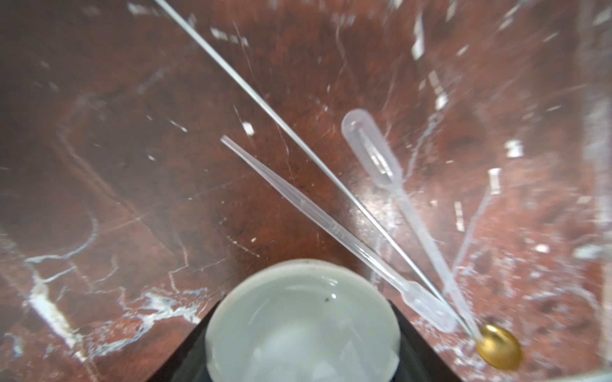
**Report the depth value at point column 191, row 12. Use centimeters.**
It's roughly 7.9 cm from the lens.

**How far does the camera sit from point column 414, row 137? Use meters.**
I'd say 0.093 m.

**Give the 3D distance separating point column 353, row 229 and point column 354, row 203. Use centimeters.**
Roughly 1.3 cm in a straight line.

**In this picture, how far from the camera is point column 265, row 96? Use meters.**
0.087 m, roughly.

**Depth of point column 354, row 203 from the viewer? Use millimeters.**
Roughly 100 mm.

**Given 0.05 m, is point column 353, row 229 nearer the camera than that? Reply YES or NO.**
NO

